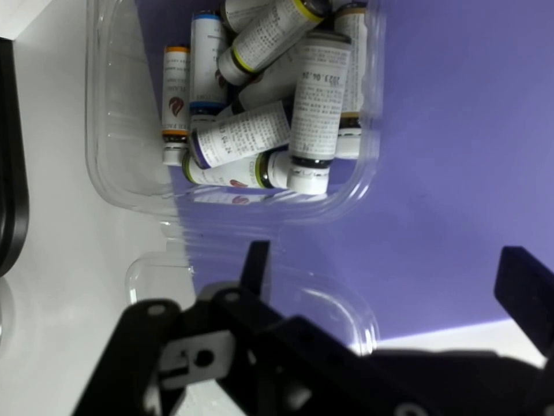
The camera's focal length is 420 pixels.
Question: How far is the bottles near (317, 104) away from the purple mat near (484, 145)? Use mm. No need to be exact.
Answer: About 86 millimeters, straight-line.

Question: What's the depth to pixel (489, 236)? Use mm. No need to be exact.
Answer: 204 millimeters.

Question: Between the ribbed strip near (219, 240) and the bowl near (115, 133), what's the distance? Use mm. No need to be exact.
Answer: I'd say 130 millimeters.

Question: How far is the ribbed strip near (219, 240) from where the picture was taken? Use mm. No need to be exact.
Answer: About 292 millimeters from the camera.

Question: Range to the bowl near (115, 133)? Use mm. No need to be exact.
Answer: About 344 millimeters from the camera.

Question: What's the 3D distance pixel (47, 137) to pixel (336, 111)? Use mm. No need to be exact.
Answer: That's roughly 296 millimeters.

